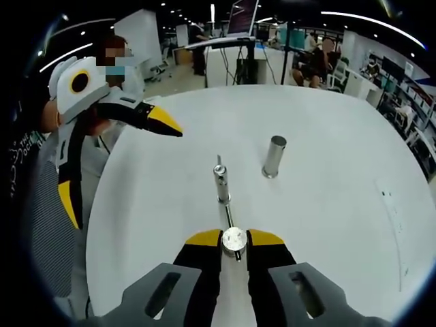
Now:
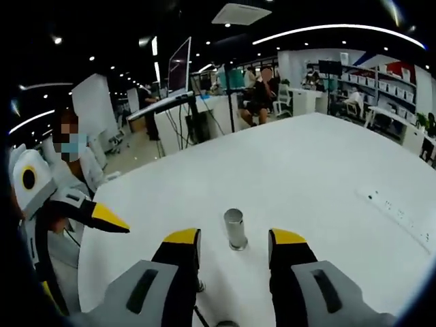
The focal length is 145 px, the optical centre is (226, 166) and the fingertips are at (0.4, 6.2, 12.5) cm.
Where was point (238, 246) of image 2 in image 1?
[268, 173]
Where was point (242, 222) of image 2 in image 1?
[283, 149]
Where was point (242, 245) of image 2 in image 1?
[272, 174]
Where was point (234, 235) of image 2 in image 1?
[271, 160]
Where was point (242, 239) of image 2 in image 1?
[275, 168]
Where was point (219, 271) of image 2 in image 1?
[246, 191]
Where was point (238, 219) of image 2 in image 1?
[282, 144]
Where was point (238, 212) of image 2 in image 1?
[283, 140]
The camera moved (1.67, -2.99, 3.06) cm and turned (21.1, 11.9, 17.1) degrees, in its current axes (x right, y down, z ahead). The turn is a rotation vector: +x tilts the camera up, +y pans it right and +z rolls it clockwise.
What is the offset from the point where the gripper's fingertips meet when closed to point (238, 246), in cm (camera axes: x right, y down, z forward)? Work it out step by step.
In image 1: (268, 173)
Lens distortion: too large to triangulate
Depth by eye ≈ 16.2 cm
Right of the camera ≈ 1.4 cm
Down from the camera ≈ 10.2 cm
From the fingertips = (right, down, depth) − fingertips = (1.4, 10.2, 16.2) − (0.4, 6.2, 12.5) = (1.0, 4.0, 3.7) cm
Is that point where the fingertips would close? no
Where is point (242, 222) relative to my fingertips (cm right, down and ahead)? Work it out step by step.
In image 1: (283, 149)
Lens distortion: too large to triangulate
Depth by eye ≈ 13.9 cm
Right of the camera ≈ 1.5 cm
Down from the camera ≈ 5.7 cm
From the fingertips = (right, down, depth) − fingertips = (1.5, 5.7, 13.9) − (0.4, 6.2, 12.5) = (1.1, -0.5, 1.4) cm
Is that point where the fingertips would close? maybe
